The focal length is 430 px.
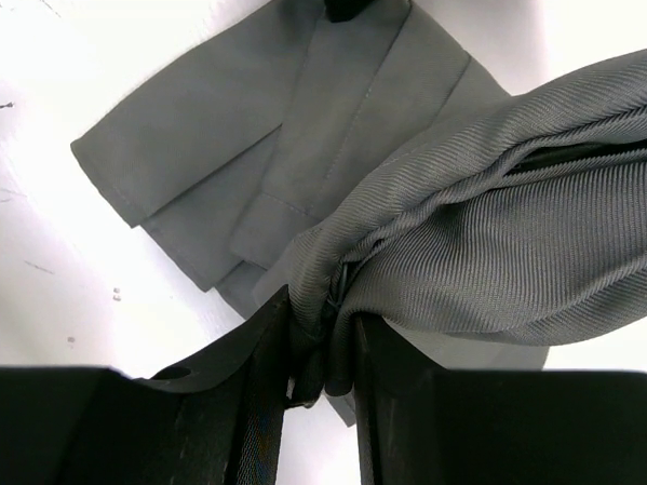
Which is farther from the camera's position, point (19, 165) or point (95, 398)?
point (19, 165)

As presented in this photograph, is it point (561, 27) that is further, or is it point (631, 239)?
point (561, 27)

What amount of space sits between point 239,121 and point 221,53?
0.039 metres

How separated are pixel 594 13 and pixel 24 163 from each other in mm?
364

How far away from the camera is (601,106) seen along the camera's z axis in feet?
0.297

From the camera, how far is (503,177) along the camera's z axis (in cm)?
11.0

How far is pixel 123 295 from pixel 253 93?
0.479 feet

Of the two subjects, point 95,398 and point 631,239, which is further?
point 631,239

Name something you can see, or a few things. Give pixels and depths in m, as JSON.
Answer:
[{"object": "skirt", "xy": [502, 221], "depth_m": 0.113}]

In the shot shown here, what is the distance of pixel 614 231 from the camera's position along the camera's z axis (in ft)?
0.343

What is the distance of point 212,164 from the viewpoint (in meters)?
0.241

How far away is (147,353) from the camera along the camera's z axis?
0.277 metres

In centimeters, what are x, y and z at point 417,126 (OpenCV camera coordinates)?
(5.8, -7.1, 25.8)

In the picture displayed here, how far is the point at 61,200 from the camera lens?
9.63 inches

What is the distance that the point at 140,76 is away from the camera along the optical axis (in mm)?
236

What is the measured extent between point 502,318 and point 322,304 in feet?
0.168

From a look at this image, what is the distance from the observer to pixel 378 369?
76 millimetres

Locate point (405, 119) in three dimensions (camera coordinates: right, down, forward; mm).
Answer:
(50, -75, 257)
